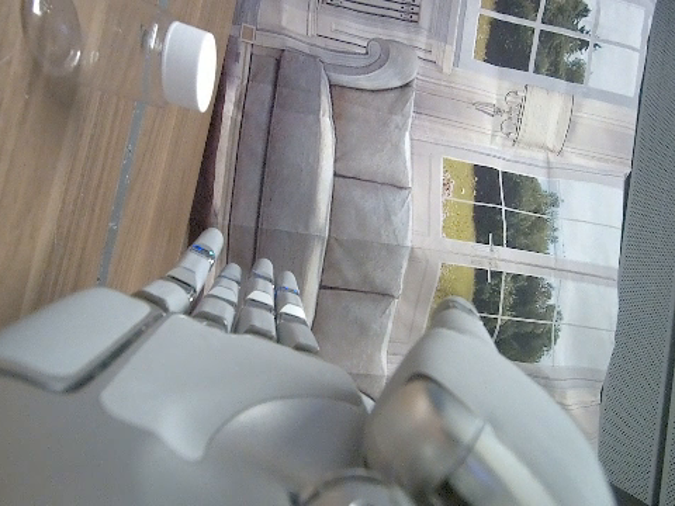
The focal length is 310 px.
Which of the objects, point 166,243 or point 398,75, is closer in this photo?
point 166,243

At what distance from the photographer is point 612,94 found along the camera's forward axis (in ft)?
2.268

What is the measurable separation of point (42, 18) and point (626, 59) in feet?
3.104

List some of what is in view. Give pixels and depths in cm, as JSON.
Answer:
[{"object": "container", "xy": [149, 49], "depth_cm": 14.8}]

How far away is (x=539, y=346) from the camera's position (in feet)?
2.025

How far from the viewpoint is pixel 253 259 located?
52.5cm

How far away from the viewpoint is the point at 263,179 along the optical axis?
52.7cm

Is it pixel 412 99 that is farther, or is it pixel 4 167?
pixel 412 99

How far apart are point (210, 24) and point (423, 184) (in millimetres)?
409

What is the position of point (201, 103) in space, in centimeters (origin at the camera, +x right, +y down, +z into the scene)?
(-7.4, -7.5, 16.7)

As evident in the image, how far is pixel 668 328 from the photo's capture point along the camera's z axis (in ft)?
3.791

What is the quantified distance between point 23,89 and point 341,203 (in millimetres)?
431

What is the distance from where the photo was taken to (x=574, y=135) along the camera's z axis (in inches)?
27.01

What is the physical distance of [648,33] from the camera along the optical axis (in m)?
0.702

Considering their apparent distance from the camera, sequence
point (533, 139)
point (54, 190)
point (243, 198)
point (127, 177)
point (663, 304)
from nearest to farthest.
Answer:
1. point (54, 190)
2. point (127, 177)
3. point (243, 198)
4. point (533, 139)
5. point (663, 304)

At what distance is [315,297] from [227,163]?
26.1 cm

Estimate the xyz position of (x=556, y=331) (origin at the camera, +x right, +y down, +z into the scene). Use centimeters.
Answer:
(41.9, 14.0, 63.1)

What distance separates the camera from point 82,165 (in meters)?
0.198
